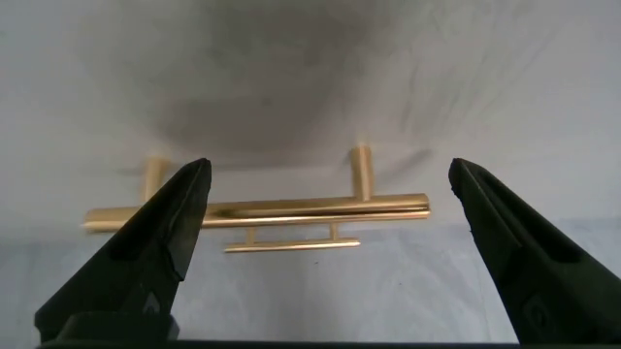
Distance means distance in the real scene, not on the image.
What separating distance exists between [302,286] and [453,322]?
230 millimetres

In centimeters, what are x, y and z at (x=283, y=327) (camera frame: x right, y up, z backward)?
(-3.8, -23.4, -47.7)

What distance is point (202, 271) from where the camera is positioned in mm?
497

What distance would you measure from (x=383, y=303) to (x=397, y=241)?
3.76 inches

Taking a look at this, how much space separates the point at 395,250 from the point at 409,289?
0.061 m

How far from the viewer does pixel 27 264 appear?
504 mm

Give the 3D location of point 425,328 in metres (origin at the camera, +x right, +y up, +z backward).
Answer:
(0.173, -0.231, -0.467)

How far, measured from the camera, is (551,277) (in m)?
0.072

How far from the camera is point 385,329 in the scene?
1.541 ft

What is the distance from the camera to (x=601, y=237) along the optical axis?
0.485 metres

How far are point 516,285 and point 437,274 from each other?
443mm

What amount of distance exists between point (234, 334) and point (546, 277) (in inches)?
19.29

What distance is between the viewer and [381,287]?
1.586 ft

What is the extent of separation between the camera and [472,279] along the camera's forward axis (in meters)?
0.481

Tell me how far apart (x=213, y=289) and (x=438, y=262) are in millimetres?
350

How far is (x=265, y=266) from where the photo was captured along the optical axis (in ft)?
1.627

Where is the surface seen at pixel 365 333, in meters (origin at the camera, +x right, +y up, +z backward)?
(0.084, -0.240, -0.469)

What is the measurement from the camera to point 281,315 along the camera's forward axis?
0.480 m
